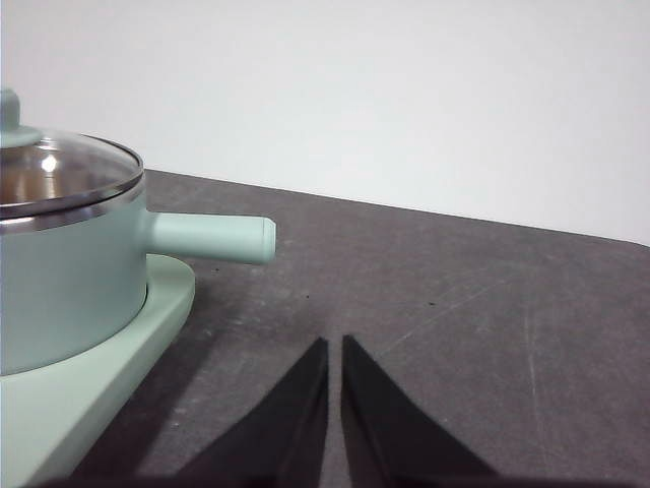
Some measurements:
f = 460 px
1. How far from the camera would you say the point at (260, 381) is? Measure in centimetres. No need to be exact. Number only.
34
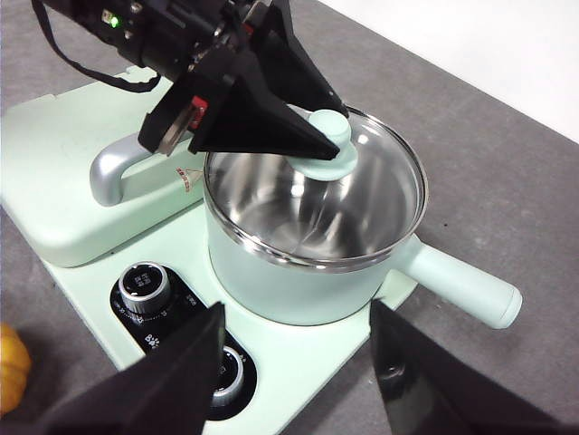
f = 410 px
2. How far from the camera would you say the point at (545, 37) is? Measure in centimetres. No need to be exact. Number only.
57
